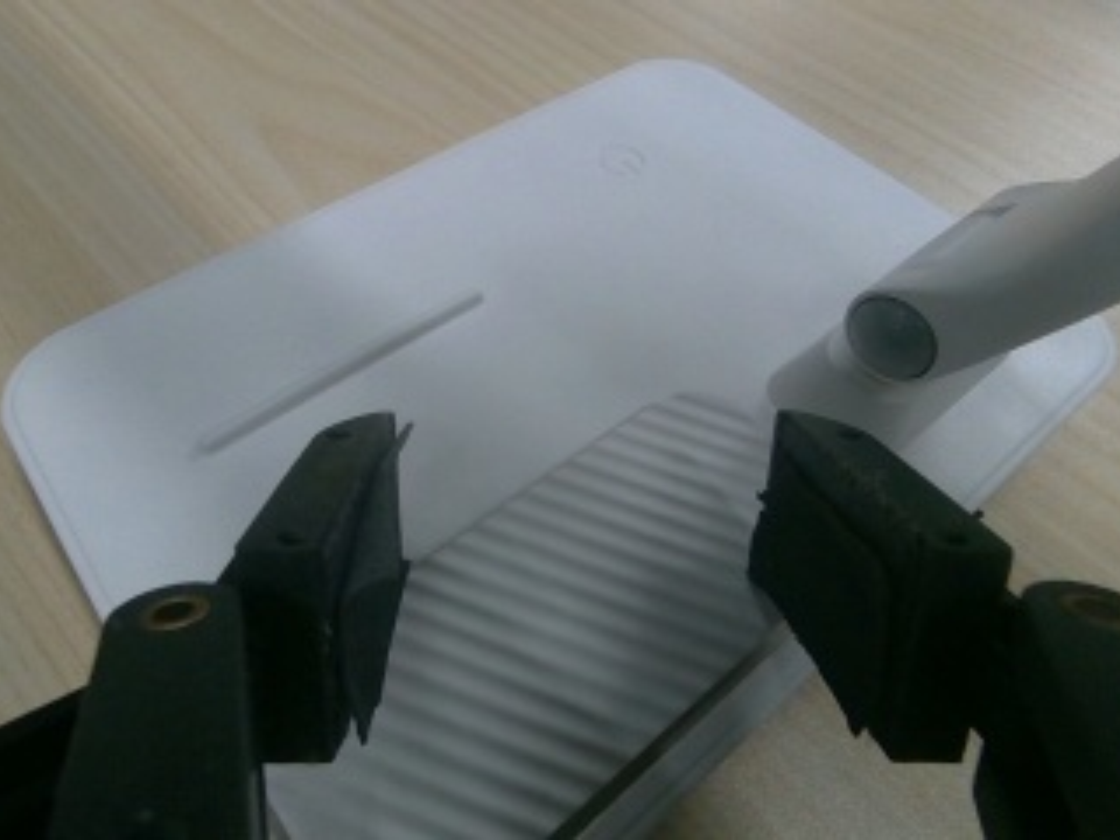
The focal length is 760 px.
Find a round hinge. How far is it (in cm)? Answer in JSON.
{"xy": [894, 330], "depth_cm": 11.1}
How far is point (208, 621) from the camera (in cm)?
6.1
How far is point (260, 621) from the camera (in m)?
0.07
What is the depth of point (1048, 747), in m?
0.05
